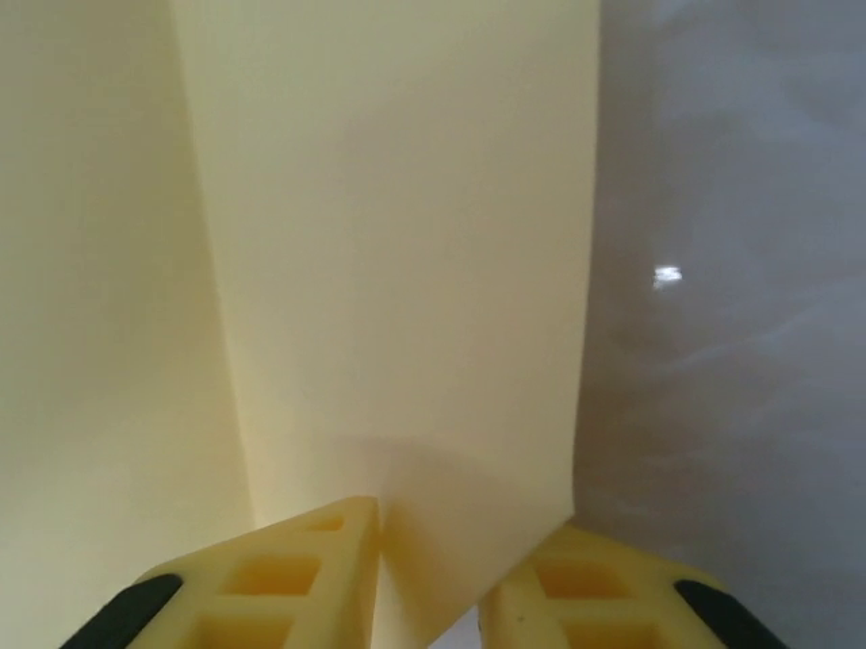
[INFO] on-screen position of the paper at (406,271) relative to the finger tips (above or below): Above.
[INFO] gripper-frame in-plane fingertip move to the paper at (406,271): Left 0.2 in and up 1.6 in.
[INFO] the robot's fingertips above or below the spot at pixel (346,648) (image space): Above.
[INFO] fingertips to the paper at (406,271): 1.7 in.
